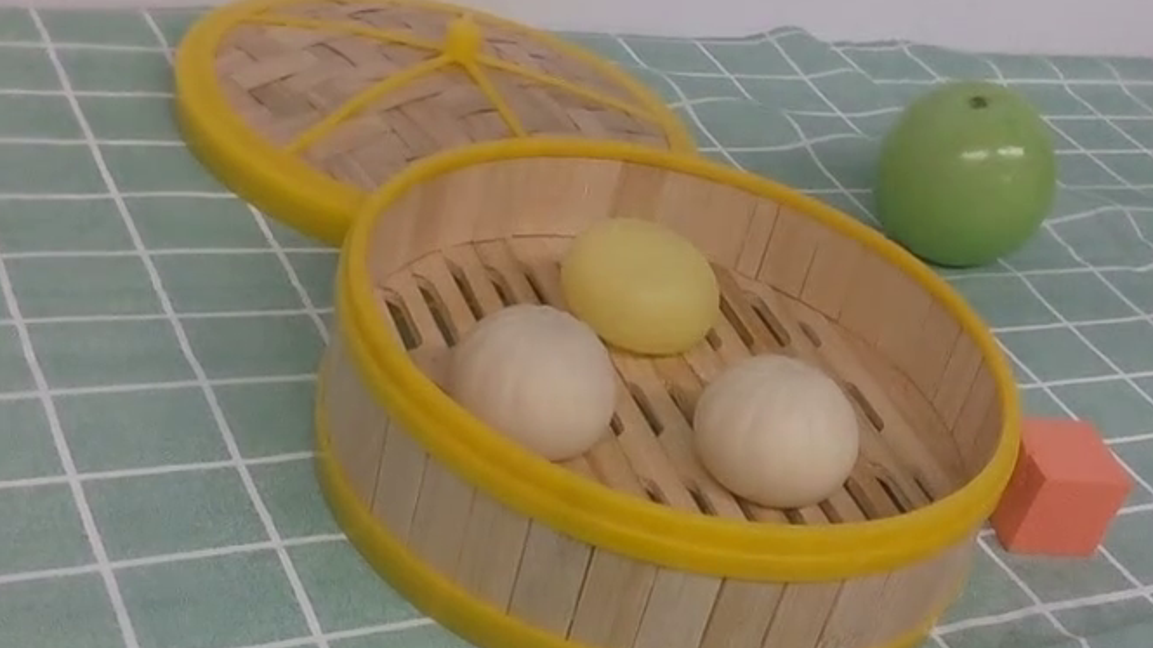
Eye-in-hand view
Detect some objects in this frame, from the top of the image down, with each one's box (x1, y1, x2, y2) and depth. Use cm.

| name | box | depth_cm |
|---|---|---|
| green round fruit | [875, 82, 1056, 268] | 66.8 |
| yellow egg | [561, 217, 719, 356] | 52.5 |
| white egg | [446, 304, 620, 460] | 45.4 |
| white egg | [693, 354, 860, 509] | 47.0 |
| orange block | [992, 419, 1132, 558] | 52.4 |

